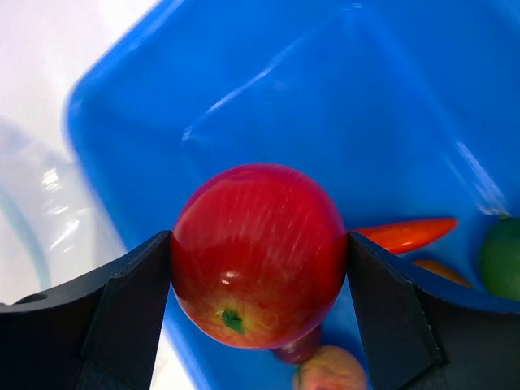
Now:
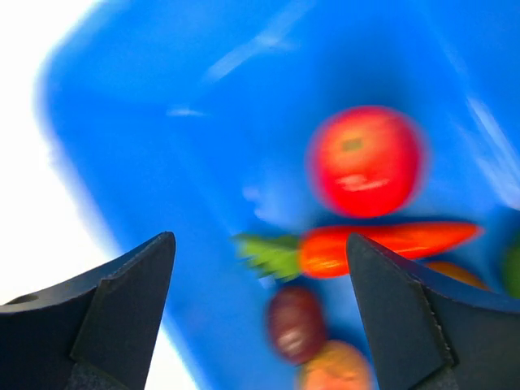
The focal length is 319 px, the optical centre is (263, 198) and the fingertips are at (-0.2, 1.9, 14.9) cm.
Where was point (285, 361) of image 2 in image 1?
[283, 363]
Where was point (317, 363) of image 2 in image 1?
[313, 363]
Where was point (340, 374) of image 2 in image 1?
[336, 372]
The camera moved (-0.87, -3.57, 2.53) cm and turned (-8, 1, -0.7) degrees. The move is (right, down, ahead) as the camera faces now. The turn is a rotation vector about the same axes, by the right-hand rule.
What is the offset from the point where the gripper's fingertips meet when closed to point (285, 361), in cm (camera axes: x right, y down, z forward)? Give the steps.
Same point in image 1: (283, 363)
Lens distortion: small
Without the rotation = (283, 363) rotated by (8, -1, 0.7) degrees = (275, 310)
Disparity in y = 310 - 361 = -51 px
Pixels from centre = 310 - 198 = 112 px
Depth = (focal length × move down - pixels from centre × move ahead) / disparity = (319 × (-3.57) - 112 × 2.53) / (-51) = (-1138.83 - 283.36) / (-51) = -1422.19 / (-51) = 27.9 cm
Right of the camera = (x - centre x) × depth / focal length = (285 - 263) × 27.9 / 319 = 1.9 cm
Down from the camera = (y - centre y) × depth / focal length = (361 - 198) × 27.9 / 319 = 14.3 cm
Offset = (right, down, depth) - fingertips = (1.9, 14.3, 27.9) - (-0.2, 1.9, 14.9) = (2.1, 12.4, 13.0) cm
Between the fingers? no
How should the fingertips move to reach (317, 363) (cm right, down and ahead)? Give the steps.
Same point in image 1: (313, 363)
Lens distortion: small
Without the rotation = (313, 363) rotated by (8, -1, 0.7) degrees = (303, 310)
Disparity in y = 310 - 363 = -53 px
Pixels from centre = 310 - 198 = 112 px
Depth = (focal length × move down - pixels from centre × move ahead) / disparity = (319 × (-3.57) - 112 × 2.53) / (-53) = (-1138.83 - 283.36) / (-53) = -1422.19 / (-53) = 26.8 cm
Right of the camera ≈ 4.6 cm
Down from the camera ≈ 14.0 cm
Offset = (right, down, depth) - fingertips = (4.6, 14.0, 26.8) - (-0.2, 1.9, 14.9) = (4.8, 12.1, 11.9) cm
Between the fingers? no
